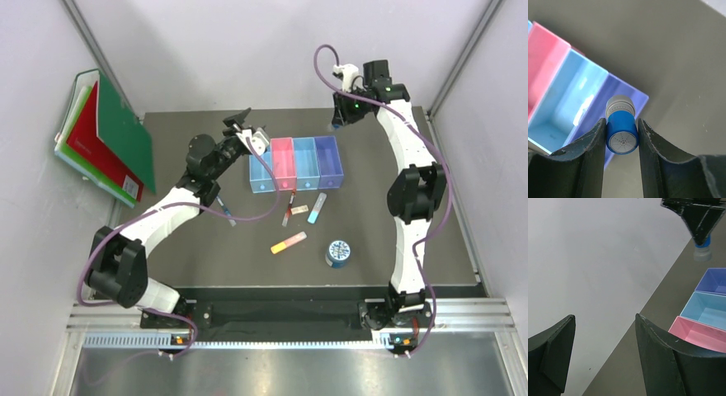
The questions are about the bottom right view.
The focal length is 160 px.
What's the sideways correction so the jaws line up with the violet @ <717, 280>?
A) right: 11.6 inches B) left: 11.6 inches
A)

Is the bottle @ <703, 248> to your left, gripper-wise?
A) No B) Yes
A)

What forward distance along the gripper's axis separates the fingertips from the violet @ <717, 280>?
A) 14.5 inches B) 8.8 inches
B)

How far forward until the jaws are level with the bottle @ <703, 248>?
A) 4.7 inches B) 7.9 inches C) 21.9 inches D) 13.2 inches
B)

